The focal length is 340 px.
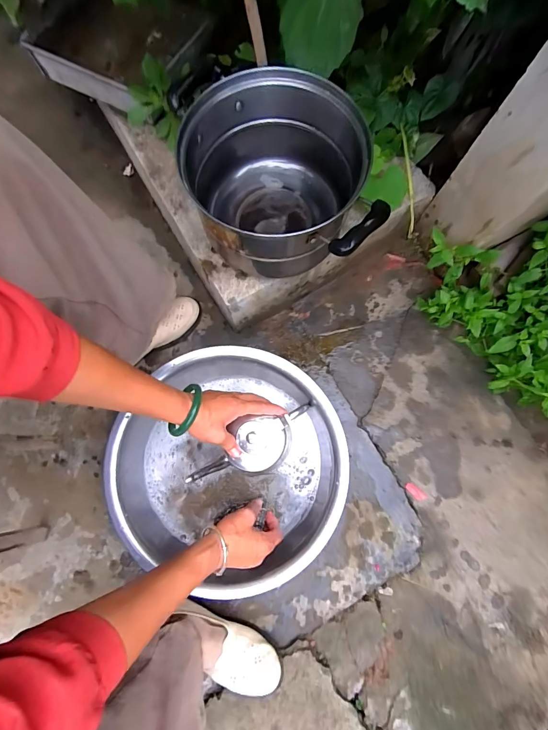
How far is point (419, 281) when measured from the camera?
71.6cm

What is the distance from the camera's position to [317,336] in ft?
2.292

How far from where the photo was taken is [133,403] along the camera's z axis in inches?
15.35

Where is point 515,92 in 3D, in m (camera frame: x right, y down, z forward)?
(0.302, -0.338, 0.448)

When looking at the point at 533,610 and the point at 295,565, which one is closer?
the point at 295,565

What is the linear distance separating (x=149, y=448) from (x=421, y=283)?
626 mm

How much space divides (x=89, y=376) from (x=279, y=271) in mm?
314

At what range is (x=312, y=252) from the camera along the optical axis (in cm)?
51.1

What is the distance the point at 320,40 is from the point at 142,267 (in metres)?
0.428

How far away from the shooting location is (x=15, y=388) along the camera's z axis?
286 mm

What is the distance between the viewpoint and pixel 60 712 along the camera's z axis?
0.793 ft

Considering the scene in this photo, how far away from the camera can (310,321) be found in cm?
70.4

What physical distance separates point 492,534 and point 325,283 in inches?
22.39

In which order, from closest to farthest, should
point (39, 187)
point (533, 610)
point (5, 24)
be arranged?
point (39, 187) → point (533, 610) → point (5, 24)

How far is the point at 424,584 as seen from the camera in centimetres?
58.8

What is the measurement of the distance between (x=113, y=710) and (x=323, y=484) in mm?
395

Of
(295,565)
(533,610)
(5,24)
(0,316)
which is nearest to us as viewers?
(0,316)

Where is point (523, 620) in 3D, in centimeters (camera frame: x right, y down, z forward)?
(43.4, 44.6, 56.9)

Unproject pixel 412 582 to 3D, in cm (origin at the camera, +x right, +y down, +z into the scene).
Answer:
(24.8, 39.3, 59.0)

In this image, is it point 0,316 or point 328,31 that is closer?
point 0,316

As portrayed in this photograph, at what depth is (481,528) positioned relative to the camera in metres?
0.609

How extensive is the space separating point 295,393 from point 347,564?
1.065 feet

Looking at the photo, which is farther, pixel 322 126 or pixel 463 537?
pixel 463 537
